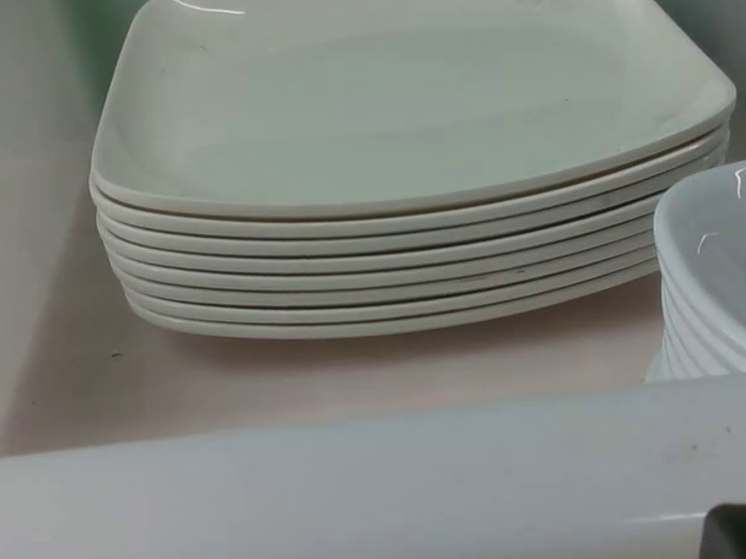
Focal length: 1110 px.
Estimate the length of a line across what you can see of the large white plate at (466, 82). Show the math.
Real size: about 23.1 cm
Opposite edges: (100, 127), (697, 48)
Size in pixels = sqrt((697 - 100)^2 + (127 - 48)^2) = 602 px
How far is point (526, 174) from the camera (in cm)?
35.3
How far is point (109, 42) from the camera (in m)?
0.591
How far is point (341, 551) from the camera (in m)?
0.136
